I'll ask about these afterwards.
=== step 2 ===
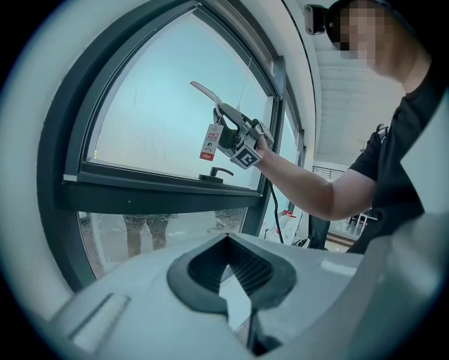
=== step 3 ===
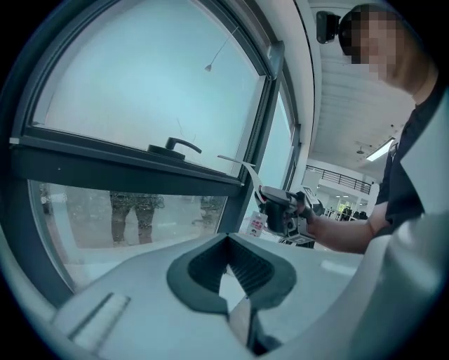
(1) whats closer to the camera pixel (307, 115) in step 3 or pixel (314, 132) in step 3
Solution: Pixel (307, 115) in step 3.
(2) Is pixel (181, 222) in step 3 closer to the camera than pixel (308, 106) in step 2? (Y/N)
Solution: Y.
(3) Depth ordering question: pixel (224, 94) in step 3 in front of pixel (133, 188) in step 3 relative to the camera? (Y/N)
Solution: N.
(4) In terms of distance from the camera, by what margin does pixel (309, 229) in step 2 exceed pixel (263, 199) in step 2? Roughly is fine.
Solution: 18 in.
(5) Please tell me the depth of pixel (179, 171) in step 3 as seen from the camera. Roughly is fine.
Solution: 11 in.
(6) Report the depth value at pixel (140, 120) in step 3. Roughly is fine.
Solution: 9 in.
